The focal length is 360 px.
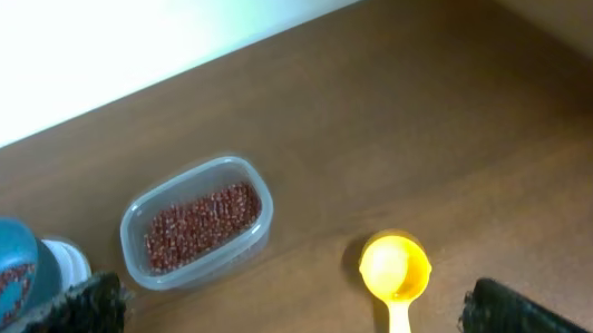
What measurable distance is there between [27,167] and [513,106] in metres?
0.741

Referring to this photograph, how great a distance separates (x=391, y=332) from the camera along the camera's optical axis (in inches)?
13.95

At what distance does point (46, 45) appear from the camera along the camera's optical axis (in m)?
0.538

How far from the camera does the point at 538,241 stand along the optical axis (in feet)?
1.240

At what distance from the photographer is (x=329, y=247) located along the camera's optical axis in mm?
415

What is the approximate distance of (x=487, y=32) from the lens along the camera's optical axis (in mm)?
576

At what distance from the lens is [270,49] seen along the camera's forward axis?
2.131ft

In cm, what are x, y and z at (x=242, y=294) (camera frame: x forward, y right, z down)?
(40.3, -6.0, 14.2)

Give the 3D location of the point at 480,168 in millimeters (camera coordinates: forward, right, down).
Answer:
(438, 225, 3)

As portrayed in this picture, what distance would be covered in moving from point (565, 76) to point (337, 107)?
1.055ft

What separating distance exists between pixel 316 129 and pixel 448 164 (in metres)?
0.184

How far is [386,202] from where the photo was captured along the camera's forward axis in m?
0.436

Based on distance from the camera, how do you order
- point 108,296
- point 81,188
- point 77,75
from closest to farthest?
point 108,296, point 81,188, point 77,75

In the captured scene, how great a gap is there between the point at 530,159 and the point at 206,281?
1.349 ft

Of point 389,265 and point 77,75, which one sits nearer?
point 389,265

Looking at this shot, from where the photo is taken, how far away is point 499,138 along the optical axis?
0.458 m

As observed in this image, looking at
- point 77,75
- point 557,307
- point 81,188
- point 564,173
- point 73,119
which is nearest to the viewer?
point 557,307

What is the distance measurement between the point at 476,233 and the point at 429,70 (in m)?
0.269

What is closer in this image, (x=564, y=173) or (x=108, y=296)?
(x=108, y=296)

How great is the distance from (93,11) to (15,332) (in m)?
0.590

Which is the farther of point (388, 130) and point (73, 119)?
point (73, 119)

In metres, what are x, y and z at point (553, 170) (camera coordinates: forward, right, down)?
(0.420, 0.303, 0.005)

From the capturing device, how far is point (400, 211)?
0.426 meters
